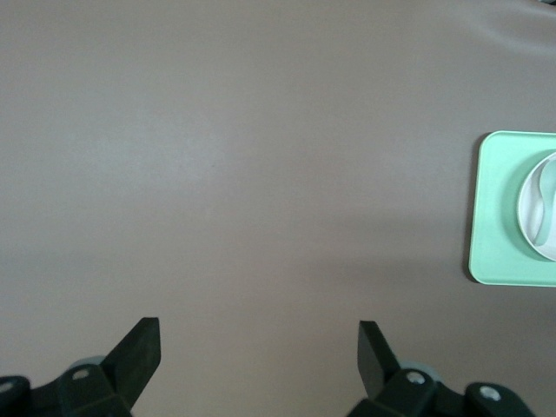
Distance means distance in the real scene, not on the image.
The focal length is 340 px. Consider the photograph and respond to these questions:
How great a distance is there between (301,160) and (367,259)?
20.6 centimetres

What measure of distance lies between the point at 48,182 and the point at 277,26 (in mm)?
470

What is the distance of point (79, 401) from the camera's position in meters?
0.090

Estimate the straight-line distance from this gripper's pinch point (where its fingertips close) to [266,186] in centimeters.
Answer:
42.6

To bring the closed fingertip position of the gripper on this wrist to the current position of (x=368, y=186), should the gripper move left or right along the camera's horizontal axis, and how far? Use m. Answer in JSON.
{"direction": "right", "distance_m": 0.162}

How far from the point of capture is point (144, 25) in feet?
1.816

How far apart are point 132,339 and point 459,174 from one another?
59.4 centimetres

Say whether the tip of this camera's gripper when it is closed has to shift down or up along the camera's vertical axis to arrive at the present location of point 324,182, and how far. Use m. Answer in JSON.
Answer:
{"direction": "up", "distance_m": 0.114}

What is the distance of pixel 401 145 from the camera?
576 mm

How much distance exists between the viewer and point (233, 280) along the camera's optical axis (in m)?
0.587

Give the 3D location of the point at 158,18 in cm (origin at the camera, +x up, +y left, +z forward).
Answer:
(32.1, 20.3, 55.3)

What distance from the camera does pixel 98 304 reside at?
0.587 m

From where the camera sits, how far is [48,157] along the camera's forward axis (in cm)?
56.6

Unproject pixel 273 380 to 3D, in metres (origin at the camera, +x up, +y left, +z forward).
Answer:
(-0.301, 0.014, 0.602)

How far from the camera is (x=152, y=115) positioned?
0.565 meters

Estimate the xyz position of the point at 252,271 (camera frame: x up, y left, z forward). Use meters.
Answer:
(-0.103, 0.049, 0.587)

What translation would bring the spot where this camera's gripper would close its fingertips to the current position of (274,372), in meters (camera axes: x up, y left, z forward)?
(-0.224, 0.002, 0.436)

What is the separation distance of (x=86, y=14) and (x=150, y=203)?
0.328 metres

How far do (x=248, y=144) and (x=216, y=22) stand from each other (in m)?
0.208

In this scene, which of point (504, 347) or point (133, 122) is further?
point (504, 347)

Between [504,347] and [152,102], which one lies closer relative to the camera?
[152,102]

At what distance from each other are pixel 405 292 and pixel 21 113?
72.5 centimetres

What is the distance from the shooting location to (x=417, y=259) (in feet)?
1.938

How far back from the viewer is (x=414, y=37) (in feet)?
1.849
